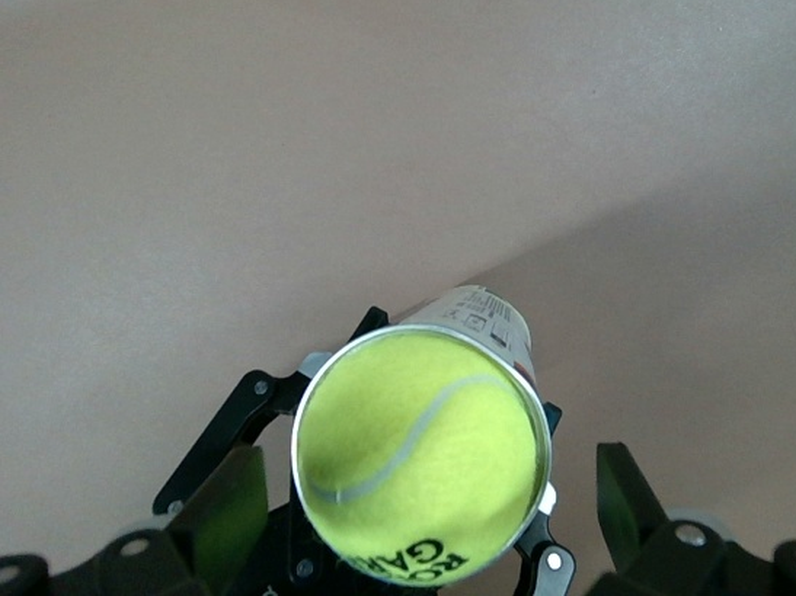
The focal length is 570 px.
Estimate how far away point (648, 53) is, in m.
0.345
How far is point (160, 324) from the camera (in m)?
0.372
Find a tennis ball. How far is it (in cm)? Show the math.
Location: (415, 449)
Opposite edges: (303, 496), (530, 420)
Apparent size = sqrt((530 - 303)^2 + (496 - 420)^2) = 239 px
Real size ≈ 6.6 cm
Distance = focal length * real size / apparent size = 570 * 6.6 / 239 = 15.7 cm
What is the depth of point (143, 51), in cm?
35.4
